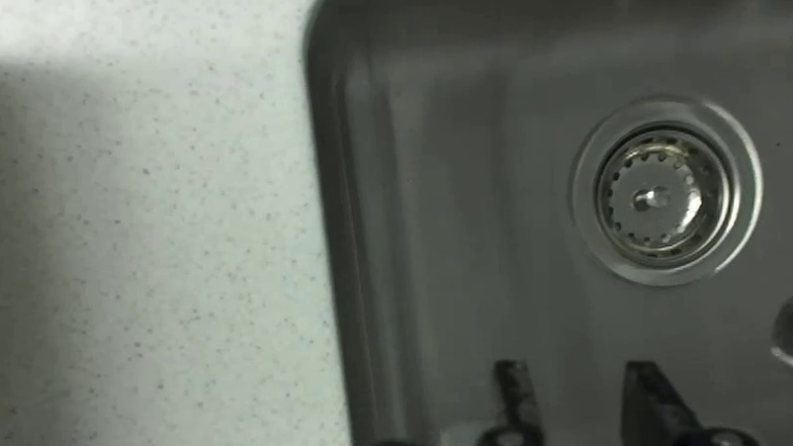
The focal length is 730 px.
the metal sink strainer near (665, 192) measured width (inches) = 4.6
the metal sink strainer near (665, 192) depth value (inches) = 18.2
